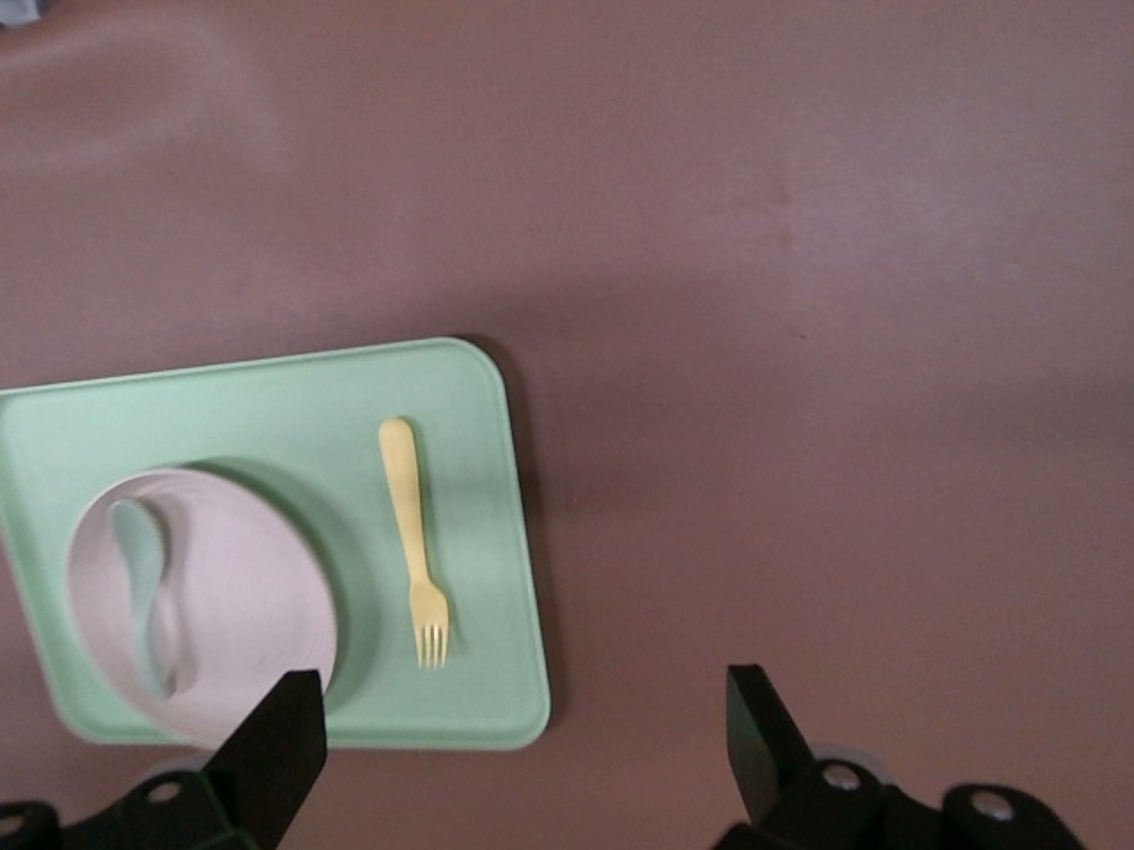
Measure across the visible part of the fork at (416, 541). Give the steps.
Physical size ≈ 16.6 cm
Edge pixels: (394, 418), (439, 667)
Apparent size = √((439 − 394)² + (667 − 418)²) = 253 px
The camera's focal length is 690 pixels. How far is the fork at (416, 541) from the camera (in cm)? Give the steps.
Depth = focal length × physical size ÷ apparent size = 690 × 16.6 ÷ 253 = 45.3 cm
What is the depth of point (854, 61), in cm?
33.0
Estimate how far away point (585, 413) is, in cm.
39.4
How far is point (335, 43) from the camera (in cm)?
37.5
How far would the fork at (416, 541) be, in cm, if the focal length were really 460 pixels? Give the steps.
Depth = focal length × physical size ÷ apparent size = 460 × 16.6 ÷ 253 = 30.2 cm
